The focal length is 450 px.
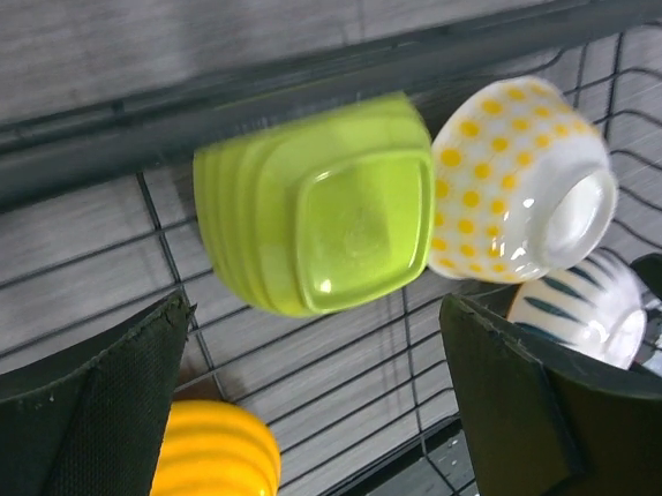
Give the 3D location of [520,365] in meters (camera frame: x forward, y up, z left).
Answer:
(0.091, -0.024, -0.038)

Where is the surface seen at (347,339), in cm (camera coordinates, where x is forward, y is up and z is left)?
(28.8, -5.8, -1.1)

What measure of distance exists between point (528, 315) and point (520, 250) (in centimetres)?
6.8

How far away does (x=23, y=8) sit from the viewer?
15.1 cm

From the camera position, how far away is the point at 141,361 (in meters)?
0.107

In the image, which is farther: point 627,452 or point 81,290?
point 81,290

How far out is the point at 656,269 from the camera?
194mm

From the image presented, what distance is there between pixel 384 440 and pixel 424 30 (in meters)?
0.288

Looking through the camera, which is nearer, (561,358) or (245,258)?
(561,358)

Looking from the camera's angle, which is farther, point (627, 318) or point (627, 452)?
point (627, 318)

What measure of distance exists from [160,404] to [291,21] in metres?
0.161

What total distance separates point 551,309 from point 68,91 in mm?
264

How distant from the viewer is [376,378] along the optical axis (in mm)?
317

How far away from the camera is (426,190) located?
0.175 metres

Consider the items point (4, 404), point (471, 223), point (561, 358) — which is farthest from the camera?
point (471, 223)

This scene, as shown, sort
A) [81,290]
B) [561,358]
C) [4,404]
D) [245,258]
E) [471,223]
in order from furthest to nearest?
[471,223] > [81,290] > [245,258] > [561,358] > [4,404]

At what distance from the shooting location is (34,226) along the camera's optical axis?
179 millimetres

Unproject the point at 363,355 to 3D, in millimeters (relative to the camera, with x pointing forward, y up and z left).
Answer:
(302, -71, -22)

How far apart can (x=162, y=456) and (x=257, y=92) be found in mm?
166

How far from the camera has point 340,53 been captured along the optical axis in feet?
0.690

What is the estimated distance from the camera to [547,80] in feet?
0.918

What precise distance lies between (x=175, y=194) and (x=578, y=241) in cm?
20.1

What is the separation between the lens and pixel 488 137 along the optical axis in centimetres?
21.2
